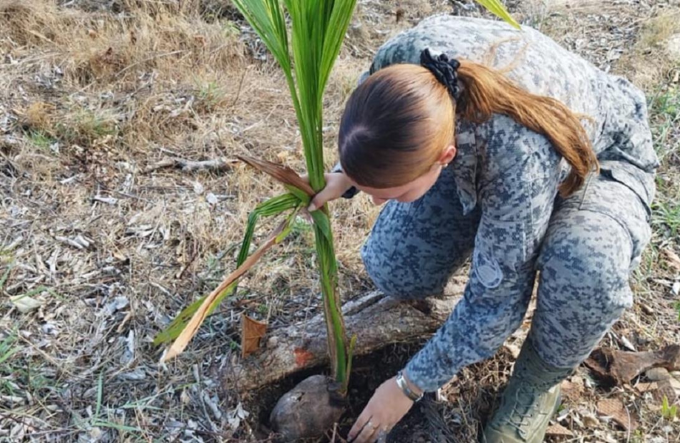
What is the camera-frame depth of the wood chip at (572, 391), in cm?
168.1
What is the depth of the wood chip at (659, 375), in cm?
168.9
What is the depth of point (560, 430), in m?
1.61
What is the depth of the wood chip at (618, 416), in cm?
163.5
